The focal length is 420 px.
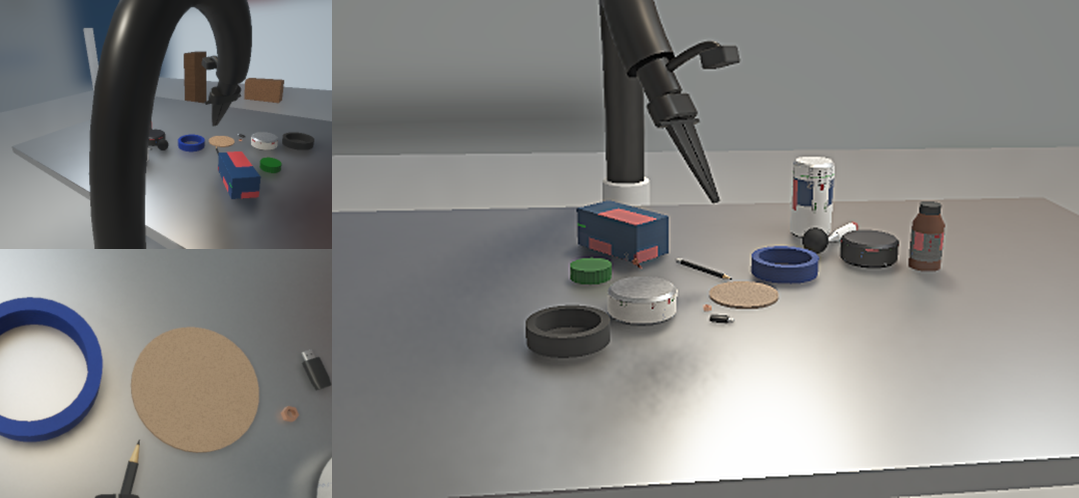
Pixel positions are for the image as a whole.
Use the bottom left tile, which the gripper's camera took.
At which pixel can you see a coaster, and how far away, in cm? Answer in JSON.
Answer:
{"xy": [194, 390], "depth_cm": 30.1}

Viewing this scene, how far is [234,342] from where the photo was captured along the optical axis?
1.062 ft

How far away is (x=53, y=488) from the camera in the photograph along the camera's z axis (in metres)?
0.265

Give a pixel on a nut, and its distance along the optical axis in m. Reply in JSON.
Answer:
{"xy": [292, 411], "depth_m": 0.313}

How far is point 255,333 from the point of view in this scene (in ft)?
1.081

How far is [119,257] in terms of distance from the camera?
0.327 m

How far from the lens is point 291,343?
1.092ft

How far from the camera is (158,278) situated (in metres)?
0.328

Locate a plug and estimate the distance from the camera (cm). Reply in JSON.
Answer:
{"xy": [315, 371], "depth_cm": 32.2}
